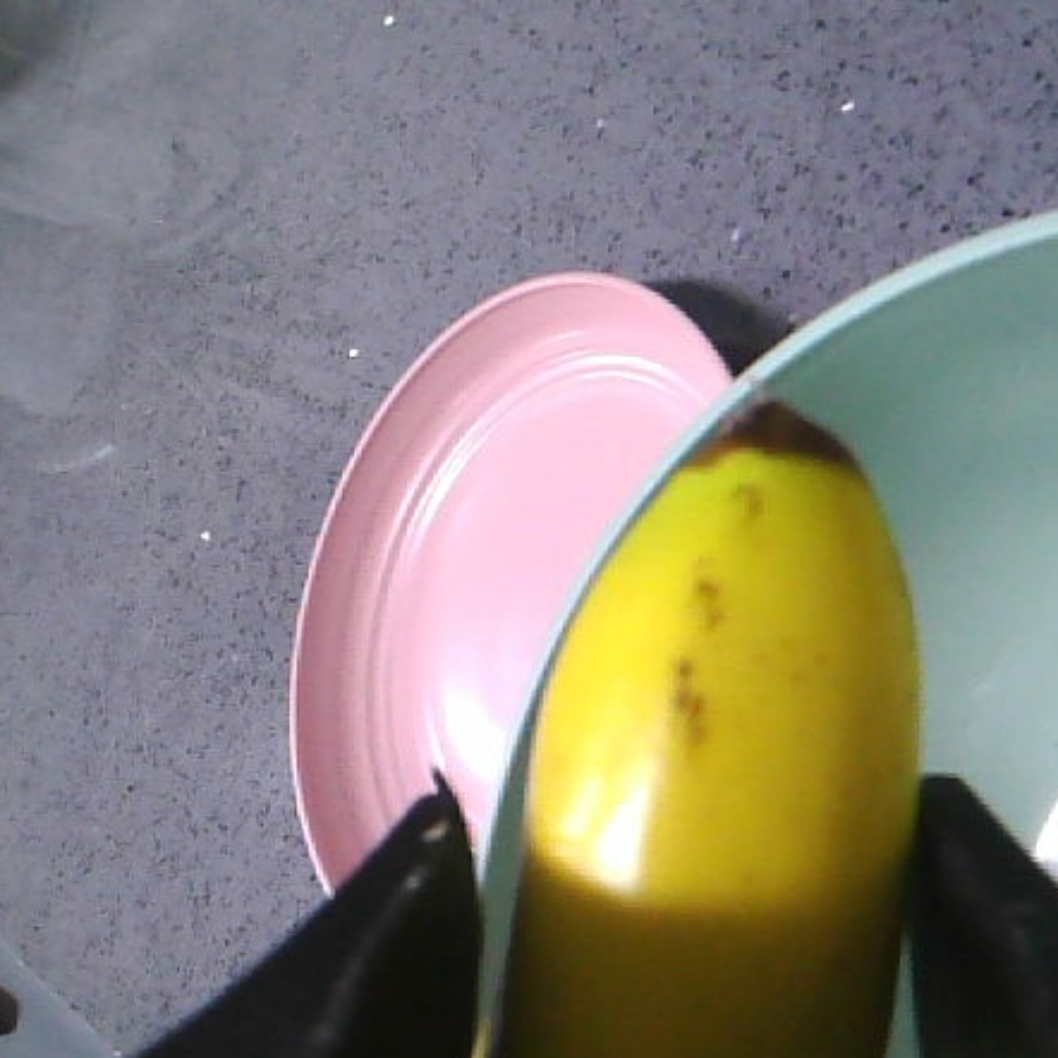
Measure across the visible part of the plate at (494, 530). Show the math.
Actual span ≈ 19.6 cm
Opposite edges: (309, 848), (617, 277)
Apparent span = √((617 - 309)² + (848 - 277)²) = 649 px
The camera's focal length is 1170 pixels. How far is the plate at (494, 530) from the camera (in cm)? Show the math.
Distance = focal length × actual span / apparent span = 1170 × 19.6 / 649 = 35.3 cm
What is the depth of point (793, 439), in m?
0.10
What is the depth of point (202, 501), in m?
0.52
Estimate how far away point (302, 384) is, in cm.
48.7
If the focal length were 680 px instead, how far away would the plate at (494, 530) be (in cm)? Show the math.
Distance = focal length × actual span / apparent span = 680 × 19.6 / 649 = 20.5 cm
